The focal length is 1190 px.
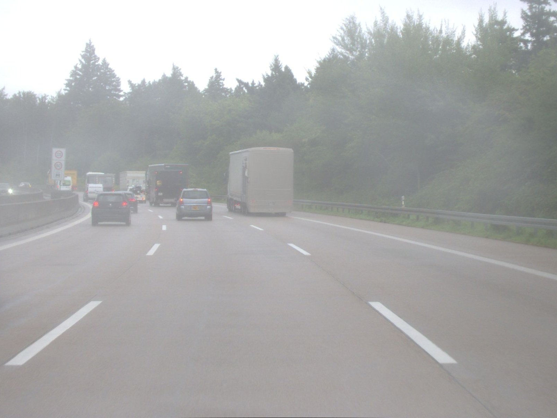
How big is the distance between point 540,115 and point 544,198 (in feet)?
22.3

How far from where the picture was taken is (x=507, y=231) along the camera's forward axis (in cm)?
3919

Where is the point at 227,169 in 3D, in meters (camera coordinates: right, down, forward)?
(-2.90, -2.23, 67.68)

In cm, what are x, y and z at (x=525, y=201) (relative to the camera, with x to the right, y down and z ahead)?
(1028, -32, 4977)

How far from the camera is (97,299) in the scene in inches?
642

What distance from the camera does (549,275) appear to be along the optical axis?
21.6 m

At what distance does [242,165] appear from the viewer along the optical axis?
67.7m

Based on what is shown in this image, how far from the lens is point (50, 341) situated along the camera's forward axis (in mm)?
11907

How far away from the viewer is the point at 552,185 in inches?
1803

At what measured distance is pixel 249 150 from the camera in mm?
67729

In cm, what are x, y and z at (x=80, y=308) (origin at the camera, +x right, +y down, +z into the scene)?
(-252, 126, 1521)

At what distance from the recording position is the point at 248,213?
67.7m

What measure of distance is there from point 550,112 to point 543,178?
6.30m

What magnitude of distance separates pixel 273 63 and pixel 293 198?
7.67 meters

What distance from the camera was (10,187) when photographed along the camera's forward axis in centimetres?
1092

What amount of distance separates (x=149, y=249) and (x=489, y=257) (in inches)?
321
